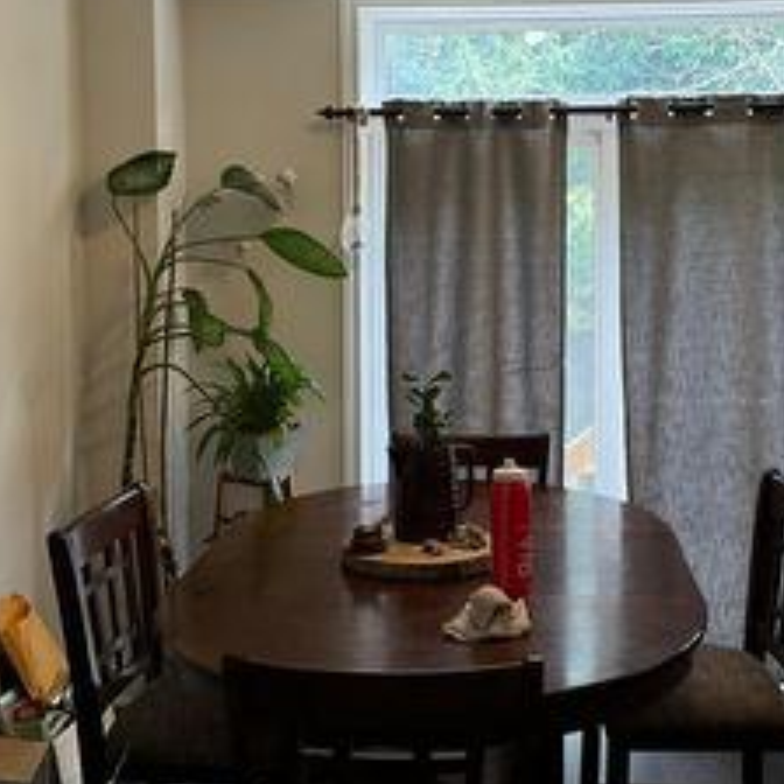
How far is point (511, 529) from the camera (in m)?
2.174
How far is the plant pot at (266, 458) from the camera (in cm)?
340.2
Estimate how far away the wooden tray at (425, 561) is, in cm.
224.6
